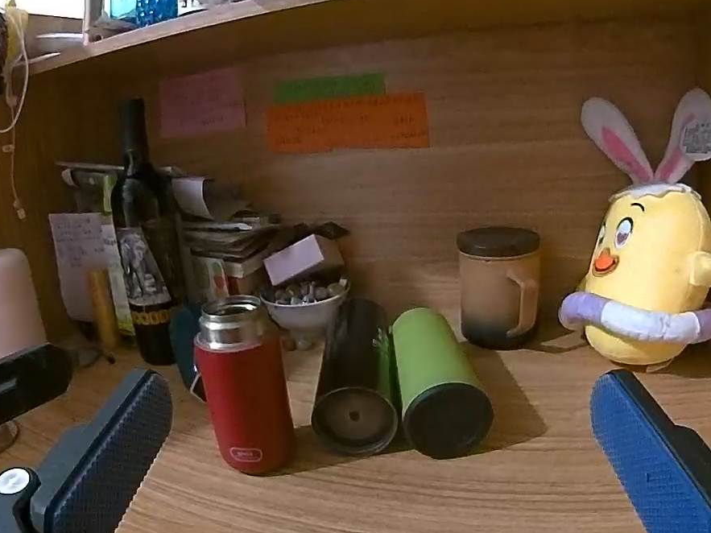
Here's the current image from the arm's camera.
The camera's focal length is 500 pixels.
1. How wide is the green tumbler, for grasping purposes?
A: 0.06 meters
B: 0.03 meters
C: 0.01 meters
A
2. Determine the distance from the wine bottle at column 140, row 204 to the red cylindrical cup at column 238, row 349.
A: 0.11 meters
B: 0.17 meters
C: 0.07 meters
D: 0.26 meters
D
